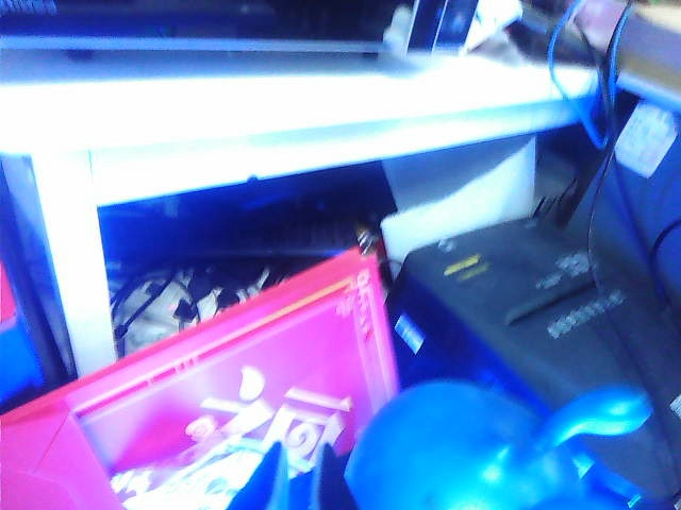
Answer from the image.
So how far away from us is the spot at (286, 381) in this picture, in centimetres? About 52.6 cm.
Checking: how far is the spot at (159, 19) from my camera right now, in centimetres? About 37.7 cm.
Check whether the distance from the camera to the spot at (105, 98) is below 80 cm. Write 1 for yes and 0 for no. 1
At what distance from the camera does the spot at (331, 428) appear, in centimetres? About 57.9 cm.
